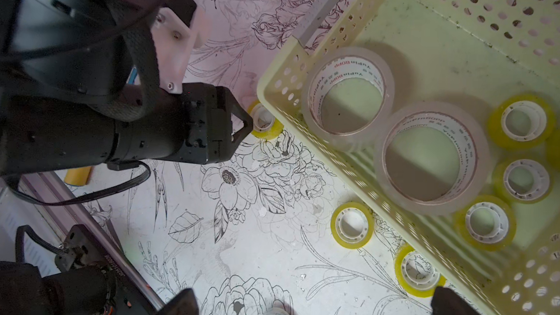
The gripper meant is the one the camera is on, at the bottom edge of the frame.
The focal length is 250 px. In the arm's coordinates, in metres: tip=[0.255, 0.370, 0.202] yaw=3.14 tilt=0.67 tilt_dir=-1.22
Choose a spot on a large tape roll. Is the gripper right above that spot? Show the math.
Large tape roll: at (352, 62)
Going straight down, the gripper lands at: (360, 242)
Error right in the picture ≈ -0.002 m
Error up in the picture ≈ 0.178 m
Picture right, in the arm's axes = (cos(yaw), sin(yaw)) = (cos(3.14), sin(3.14)) = (-1.000, 0.002)
Picture up, in the arm's axes = (-sin(yaw), cos(yaw)) = (-0.002, -1.000)
Move = error right × picture right + error up × picture up = -0.002 × (-1.000, 0.002) + 0.178 × (-0.002, -1.000) = (0.002, -0.178) m
New position = tip + move = (0.255, 0.370) + (0.002, -0.178) = (0.257, 0.192) m
Distance to move = √(0.002² + (-0.178)²) = 0.178 m
Lined up (within 0.02 m)? 0.178 ≥ 0.02, so no
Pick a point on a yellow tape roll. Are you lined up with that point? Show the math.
Yellow tape roll: at (527, 105)
Going straight down, the gripper lands at: (360, 242)
Error right in the picture ≈ 0.161 m
Error up in the picture ≈ 0.124 m
Picture right, in the arm's axes = (cos(yaw), sin(yaw)) = (cos(3.14), sin(3.14)) = (-1.000, 0.002)
Picture up, in the arm's axes = (-sin(yaw), cos(yaw)) = (-0.002, -1.000)
Move = error right × picture right + error up × picture up = 0.161 × (-1.000, 0.002) + 0.124 × (-0.002, -1.000) = (-0.161, -0.124) m
New position = tip + move = (0.255, 0.370) + (-0.161, -0.124) = (0.094, 0.246) m
Distance to move = √((-0.161)² + (-0.124)²) = 0.203 m
Lined up (within 0.02 m)? 0.203 ≥ 0.02, so no
